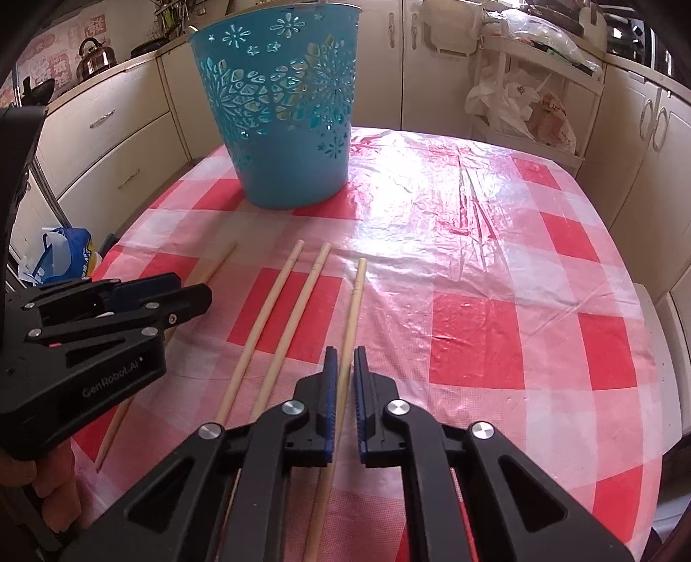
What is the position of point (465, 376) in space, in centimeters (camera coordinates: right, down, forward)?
(6.0, 4.7, 11.9)

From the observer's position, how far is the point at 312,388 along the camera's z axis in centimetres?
9.3

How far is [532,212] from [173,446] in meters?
0.318

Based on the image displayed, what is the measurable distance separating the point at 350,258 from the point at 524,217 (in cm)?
16.2

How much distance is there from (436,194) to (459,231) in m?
0.049

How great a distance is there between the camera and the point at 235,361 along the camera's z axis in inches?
5.14

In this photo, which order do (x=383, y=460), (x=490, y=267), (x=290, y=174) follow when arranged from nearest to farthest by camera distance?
(x=383, y=460) → (x=490, y=267) → (x=290, y=174)

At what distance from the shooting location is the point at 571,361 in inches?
4.44

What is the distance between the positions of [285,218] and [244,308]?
8.6cm

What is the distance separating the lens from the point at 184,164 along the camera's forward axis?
118.0 cm

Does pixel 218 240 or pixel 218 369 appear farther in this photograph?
pixel 218 240

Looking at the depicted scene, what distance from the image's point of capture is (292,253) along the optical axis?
174 millimetres

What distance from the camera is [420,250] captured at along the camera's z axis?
17.5 centimetres

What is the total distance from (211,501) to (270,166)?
19.6 centimetres

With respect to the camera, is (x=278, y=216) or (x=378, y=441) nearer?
(x=378, y=441)

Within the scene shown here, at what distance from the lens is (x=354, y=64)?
148mm

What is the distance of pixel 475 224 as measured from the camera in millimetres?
190

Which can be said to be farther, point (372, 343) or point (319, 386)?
point (372, 343)

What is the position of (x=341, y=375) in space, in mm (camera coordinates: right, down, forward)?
(-2, 45, 123)

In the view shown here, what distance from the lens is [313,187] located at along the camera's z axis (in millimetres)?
204

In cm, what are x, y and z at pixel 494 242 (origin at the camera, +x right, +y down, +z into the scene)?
(11.1, -3.0, 17.7)

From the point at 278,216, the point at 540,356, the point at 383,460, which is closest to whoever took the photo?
the point at 383,460

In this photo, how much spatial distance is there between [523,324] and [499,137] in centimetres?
67.8
